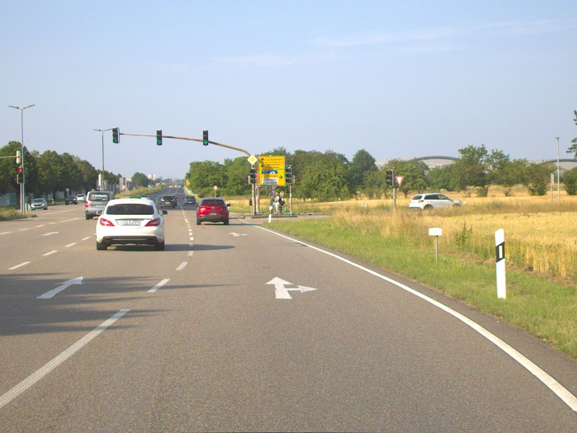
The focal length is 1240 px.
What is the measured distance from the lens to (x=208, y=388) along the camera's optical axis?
984 cm

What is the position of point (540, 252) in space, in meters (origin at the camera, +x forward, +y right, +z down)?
(25.18, 5.12, 0.73)

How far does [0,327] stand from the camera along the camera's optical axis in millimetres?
14096

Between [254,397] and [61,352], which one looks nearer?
[254,397]

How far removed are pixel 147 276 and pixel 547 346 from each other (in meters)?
11.4

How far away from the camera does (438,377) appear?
10.4m

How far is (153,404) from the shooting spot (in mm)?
9025

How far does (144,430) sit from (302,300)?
10034 millimetres

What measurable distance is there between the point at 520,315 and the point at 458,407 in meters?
6.77

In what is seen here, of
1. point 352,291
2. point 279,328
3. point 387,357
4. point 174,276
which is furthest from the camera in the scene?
point 174,276

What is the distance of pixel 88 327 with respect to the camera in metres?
14.2

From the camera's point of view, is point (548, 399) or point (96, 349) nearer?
point (548, 399)

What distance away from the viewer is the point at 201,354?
38.6ft

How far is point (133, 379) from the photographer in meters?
10.3

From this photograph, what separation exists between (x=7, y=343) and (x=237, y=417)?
4.84m

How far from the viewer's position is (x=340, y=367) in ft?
36.3

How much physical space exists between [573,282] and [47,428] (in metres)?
15.8

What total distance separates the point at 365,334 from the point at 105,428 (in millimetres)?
6080

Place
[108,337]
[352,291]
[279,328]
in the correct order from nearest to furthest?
[108,337] < [279,328] < [352,291]

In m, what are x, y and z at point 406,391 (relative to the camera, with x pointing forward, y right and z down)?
(9.67, 0.93, 1.36)

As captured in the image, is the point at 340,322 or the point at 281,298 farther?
the point at 281,298

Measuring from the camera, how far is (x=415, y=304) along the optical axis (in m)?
17.4

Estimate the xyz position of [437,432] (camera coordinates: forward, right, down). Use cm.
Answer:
(813, 98, 141)
